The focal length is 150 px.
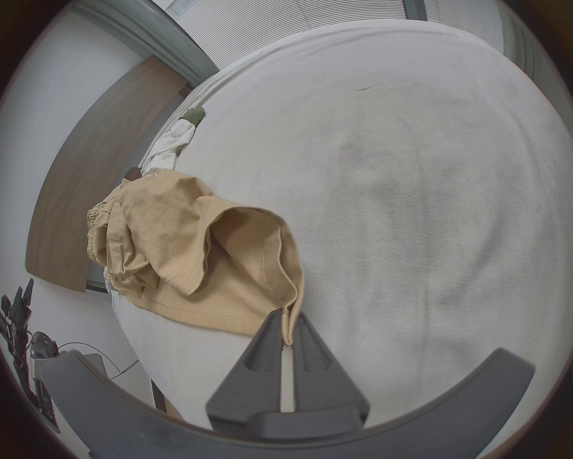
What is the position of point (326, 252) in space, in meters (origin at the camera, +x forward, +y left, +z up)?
(0.100, -0.027, -0.015)

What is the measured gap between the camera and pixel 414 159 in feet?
0.287

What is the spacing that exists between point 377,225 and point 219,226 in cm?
10.8

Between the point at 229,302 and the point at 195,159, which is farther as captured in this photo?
the point at 195,159

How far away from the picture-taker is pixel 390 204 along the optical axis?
3.53 inches

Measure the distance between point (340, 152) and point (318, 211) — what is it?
5.6 cm

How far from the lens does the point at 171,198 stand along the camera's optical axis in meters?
0.131

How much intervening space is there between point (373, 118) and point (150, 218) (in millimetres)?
236

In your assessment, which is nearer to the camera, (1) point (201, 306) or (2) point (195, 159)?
(1) point (201, 306)

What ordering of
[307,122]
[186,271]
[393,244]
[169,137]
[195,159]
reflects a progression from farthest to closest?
1. [169,137]
2. [195,159]
3. [307,122]
4. [186,271]
5. [393,244]

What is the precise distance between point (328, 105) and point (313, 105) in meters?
0.021

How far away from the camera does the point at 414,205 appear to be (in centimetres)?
8.2

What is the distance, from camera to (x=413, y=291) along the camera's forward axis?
0.225ft

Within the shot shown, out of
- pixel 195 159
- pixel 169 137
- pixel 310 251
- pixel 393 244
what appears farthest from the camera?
pixel 169 137

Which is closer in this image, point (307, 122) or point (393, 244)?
point (393, 244)

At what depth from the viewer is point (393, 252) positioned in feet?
0.266

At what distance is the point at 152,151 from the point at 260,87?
295 millimetres

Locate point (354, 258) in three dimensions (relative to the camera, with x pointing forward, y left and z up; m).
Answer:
(0.091, -0.043, -0.017)

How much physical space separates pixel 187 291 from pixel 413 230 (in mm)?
179

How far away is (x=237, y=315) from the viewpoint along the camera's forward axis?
10.7cm

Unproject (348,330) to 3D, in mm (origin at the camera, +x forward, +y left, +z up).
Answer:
(78, -37, -59)

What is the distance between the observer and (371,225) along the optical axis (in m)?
0.092

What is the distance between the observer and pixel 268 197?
5.39 inches
